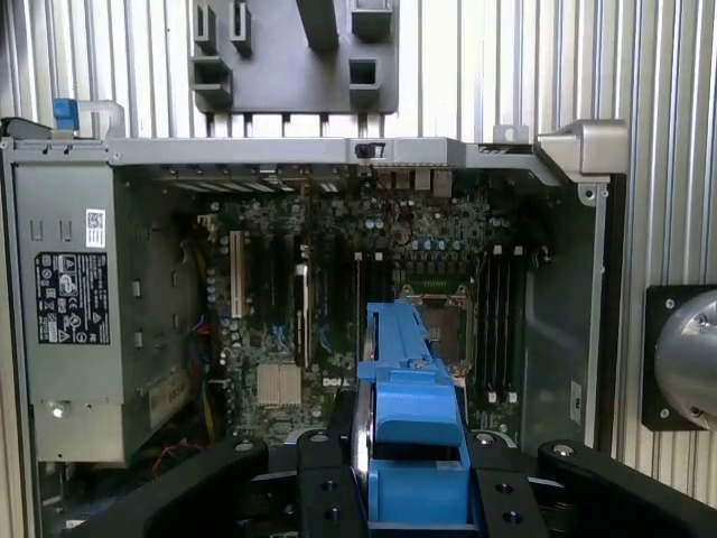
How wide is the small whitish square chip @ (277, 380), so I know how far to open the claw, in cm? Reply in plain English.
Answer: I'd put it at 4 cm.
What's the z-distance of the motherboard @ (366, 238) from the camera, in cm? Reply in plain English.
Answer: It's roughly 44 cm from the lens.
